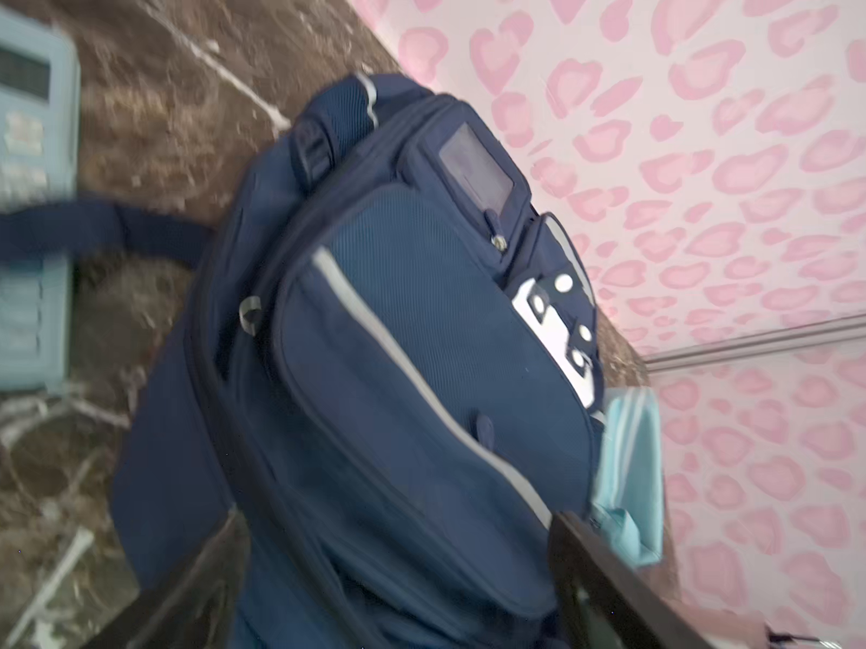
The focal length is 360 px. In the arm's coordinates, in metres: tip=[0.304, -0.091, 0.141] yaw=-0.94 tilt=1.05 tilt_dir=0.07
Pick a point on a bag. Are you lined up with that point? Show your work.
Bag: at (373, 395)
Going straight down, the gripper lands at: (209, 503)
Offset right in the picture ≈ 0.037 m
Offset up in the picture ≈ 0.044 m
Picture right, in the arm's axes = (cos(yaw), sin(yaw)) = (cos(-0.94), sin(-0.94)) = (0.590, -0.808)
Picture up, in the arm's axes = (-sin(yaw), cos(yaw)) = (0.808, 0.590)
Move = offset right * picture right + offset up * picture up = 0.037 * (0.590, -0.808) + 0.044 * (0.808, 0.590) = (0.057, -0.004) m
Goal = tip + move = (0.304, -0.091) + (0.057, -0.004) = (0.361, -0.095) m
Distance to move = sqrt(0.057^2 + (-0.004)^2) = 0.057 m
Lined up (within 0.02 m)? 0.057 >= 0.02, so no
